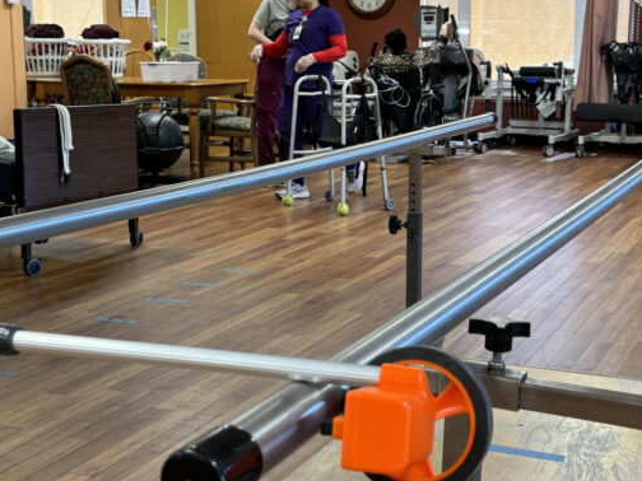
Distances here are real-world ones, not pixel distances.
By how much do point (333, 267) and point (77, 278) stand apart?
115 centimetres

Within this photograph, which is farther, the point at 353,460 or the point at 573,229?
the point at 573,229

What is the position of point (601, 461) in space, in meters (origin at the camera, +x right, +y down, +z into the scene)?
(0.69, 0.54, 2.44)

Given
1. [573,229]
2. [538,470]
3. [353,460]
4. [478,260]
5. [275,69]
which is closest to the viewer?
[353,460]

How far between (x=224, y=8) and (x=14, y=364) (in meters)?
7.55

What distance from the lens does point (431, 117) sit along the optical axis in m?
8.17

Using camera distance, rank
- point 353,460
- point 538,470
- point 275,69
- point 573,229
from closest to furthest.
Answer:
point 353,460 → point 573,229 → point 538,470 → point 275,69

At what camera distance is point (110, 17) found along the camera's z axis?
9.08 metres

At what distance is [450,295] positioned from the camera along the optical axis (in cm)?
102

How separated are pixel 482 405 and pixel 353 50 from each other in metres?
11.0

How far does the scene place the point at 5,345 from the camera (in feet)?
3.00

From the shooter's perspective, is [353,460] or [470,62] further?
[470,62]

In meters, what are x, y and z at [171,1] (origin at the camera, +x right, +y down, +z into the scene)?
(-1.52, -2.42, 10.22)

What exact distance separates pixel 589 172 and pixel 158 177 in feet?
12.2

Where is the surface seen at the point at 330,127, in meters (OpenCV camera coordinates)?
(0.06, -0.68, 6.05)

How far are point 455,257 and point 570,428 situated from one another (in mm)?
2270

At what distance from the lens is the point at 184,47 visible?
34.6 ft

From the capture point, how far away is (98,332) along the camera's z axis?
3.56m

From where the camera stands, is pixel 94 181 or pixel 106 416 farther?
pixel 94 181

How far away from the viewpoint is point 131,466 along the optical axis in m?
2.46

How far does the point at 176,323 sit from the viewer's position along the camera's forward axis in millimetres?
3699

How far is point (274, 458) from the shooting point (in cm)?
62

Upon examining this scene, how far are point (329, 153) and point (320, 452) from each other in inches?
33.0
